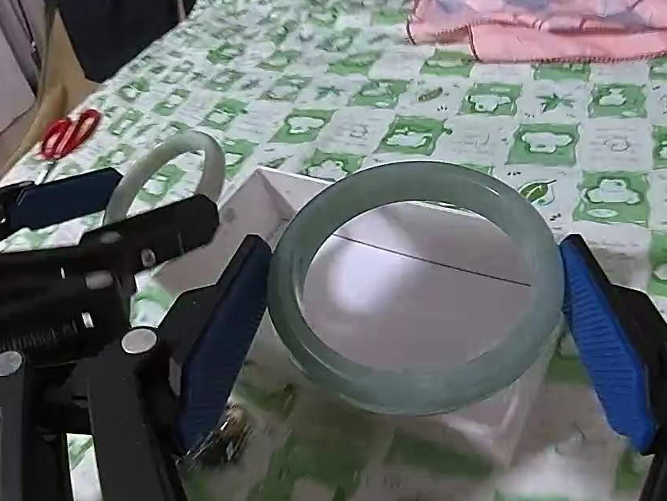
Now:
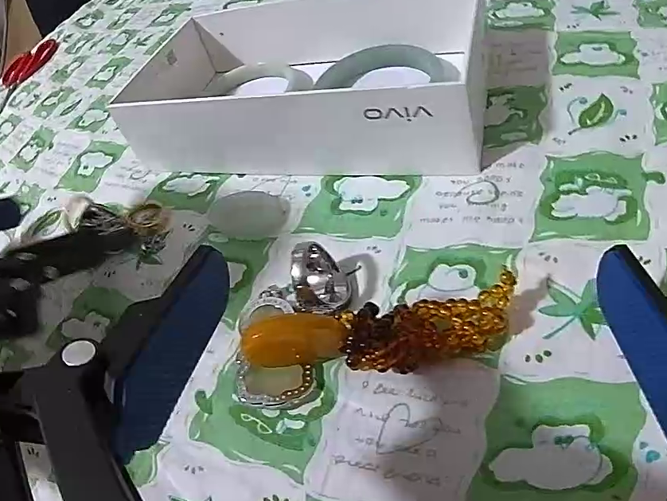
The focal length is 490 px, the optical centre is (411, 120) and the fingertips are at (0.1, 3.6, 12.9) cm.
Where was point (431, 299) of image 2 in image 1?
out of view
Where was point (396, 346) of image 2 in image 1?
out of view
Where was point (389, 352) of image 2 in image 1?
out of view
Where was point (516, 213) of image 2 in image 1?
[600, 466]
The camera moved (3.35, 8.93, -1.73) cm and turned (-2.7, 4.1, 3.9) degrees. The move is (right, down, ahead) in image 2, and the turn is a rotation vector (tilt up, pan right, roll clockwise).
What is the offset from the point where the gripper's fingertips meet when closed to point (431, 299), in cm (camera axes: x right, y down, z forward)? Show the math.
Same point in image 1: out of view, so can't triangulate
Depth ≈ 15.7 cm
Right of the camera ≈ 0.7 cm
Down from the camera ≈ 6.0 cm
From the fingertips = (right, down, depth) - fingertips = (0.7, 6.0, 15.7) - (0.1, 3.6, 12.9) = (0.6, 2.4, 2.8) cm
If I closed now, would that point be between the fingertips? no
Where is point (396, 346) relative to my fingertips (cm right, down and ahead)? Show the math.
Same point in image 1: out of view, so can't triangulate
Depth ≈ 13.4 cm
Right of the camera ≈ -0.4 cm
Down from the camera ≈ 6.7 cm
From the fingertips = (right, down, depth) - fingertips = (-0.4, 6.7, 13.4) - (0.1, 3.6, 12.9) = (-0.5, 3.1, 0.5) cm
If I closed now, would that point be between the fingertips? no
